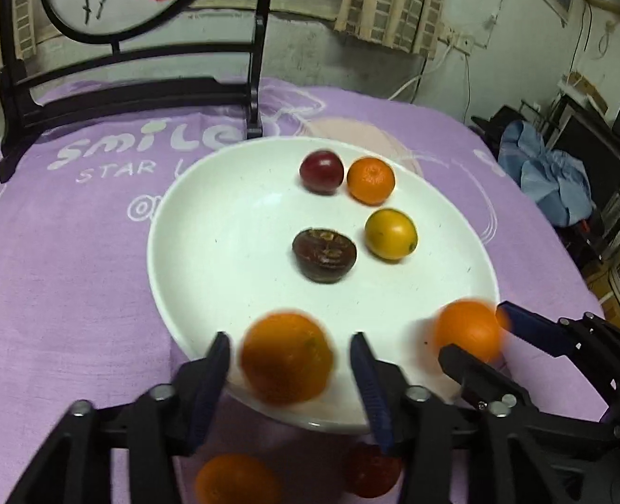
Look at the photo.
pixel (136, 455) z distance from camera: 4.5 cm
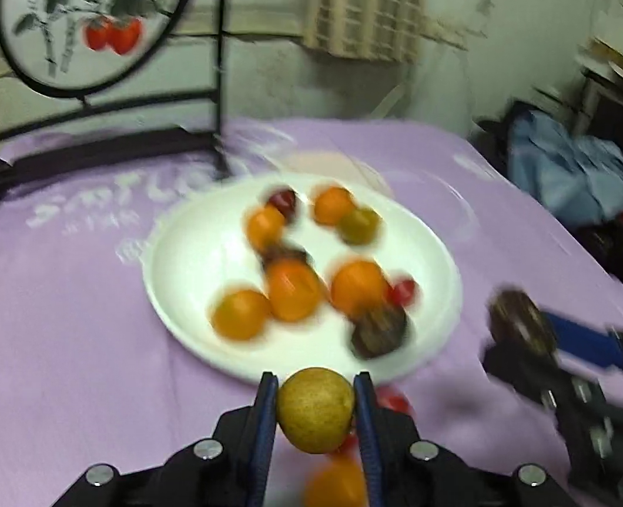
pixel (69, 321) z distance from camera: 23.7 cm
